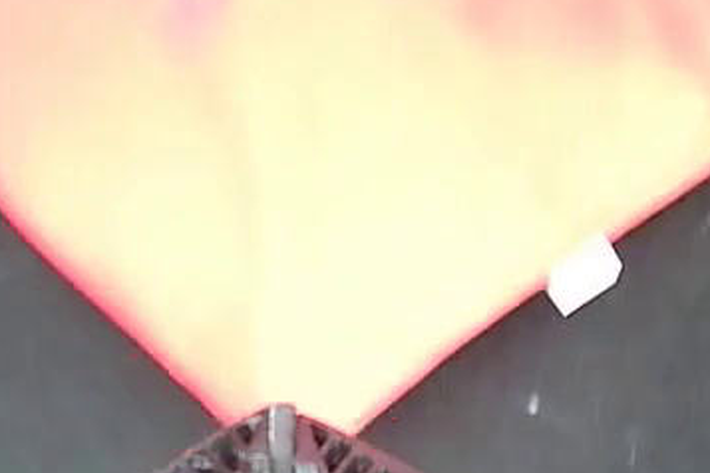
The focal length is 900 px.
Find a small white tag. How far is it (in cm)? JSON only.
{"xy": [587, 273], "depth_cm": 21.4}
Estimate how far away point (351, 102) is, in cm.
20.4
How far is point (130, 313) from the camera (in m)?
0.221
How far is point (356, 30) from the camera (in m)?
0.199
